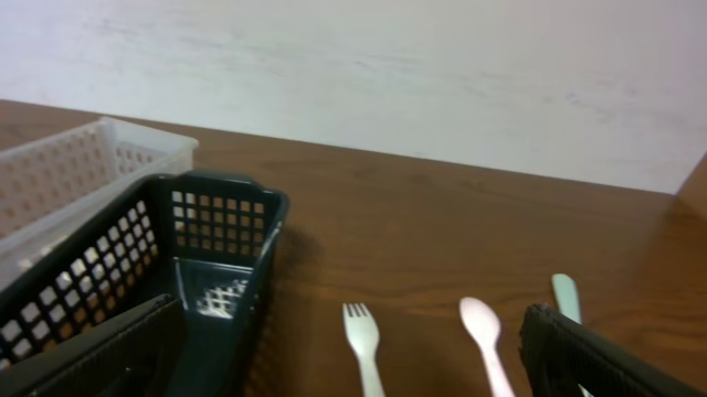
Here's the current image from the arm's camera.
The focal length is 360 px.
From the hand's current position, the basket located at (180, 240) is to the left.
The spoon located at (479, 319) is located 25.4 centimeters from the end effector's fingertips.
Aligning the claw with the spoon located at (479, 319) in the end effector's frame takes 11.2 centimeters to the right and 15.5 centimeters down.
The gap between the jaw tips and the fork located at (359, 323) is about 20.9 centimeters.
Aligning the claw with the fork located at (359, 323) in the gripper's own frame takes 0.7 centimeters to the right and 14.4 centimeters down.
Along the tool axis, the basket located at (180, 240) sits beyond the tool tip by 20.7 centimeters.
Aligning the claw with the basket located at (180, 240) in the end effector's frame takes 15.6 centimeters to the left and 10.1 centimeters down.
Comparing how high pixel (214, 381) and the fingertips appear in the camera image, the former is lower.
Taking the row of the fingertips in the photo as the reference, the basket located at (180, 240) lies above it.
